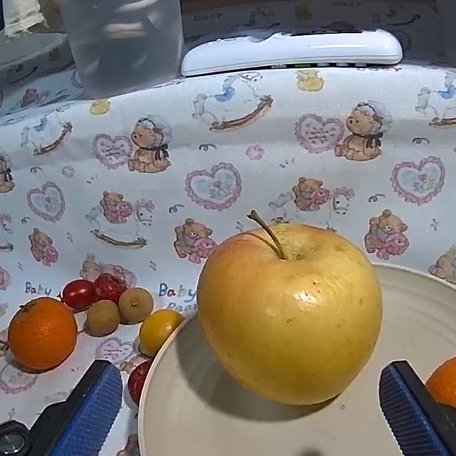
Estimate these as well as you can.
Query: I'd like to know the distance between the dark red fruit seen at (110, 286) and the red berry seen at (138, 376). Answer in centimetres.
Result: 9.2 centimetres
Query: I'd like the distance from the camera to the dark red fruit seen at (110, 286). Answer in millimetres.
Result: 264 millimetres
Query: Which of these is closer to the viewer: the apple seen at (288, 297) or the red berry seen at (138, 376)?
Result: The apple
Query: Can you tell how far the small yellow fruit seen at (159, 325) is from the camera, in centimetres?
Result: 22.1 centimetres
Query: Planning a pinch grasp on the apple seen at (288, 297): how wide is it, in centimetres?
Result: 8.3 centimetres
